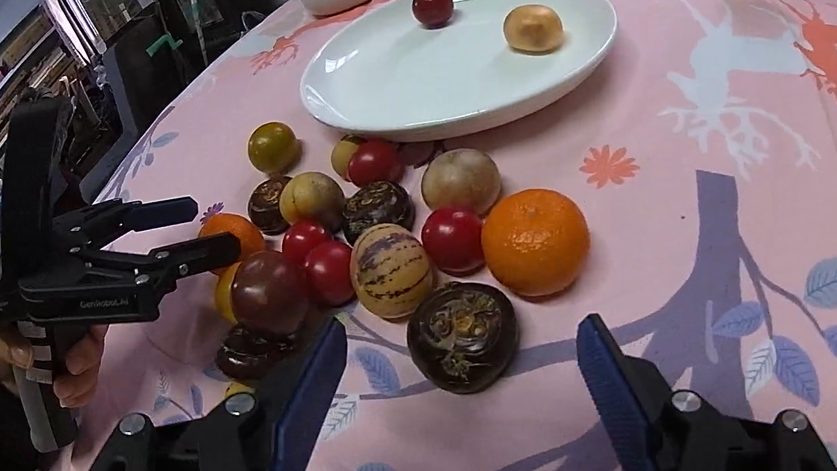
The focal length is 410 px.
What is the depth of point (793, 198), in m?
0.165
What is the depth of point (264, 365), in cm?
15.6
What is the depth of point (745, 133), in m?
0.200
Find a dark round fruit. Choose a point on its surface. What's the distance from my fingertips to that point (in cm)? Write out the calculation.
Where the fingertips would meet: pixel (468, 330), depth ~ 12.9 cm
Dark round fruit: pixel (461, 337), depth ~ 15.0 cm
Forward = object depth - fingertip depth = 15.0 - 12.9 = 2.1 cm
Right of the fingertips ~ -0.2 cm
Down from the fingertips ~ 0.9 cm
Total distance = sqrt(forward**2 + right**2 + down**2) = sqrt(2.1**2 + (-0.2)**2 + 0.9**2) = 2.3 cm
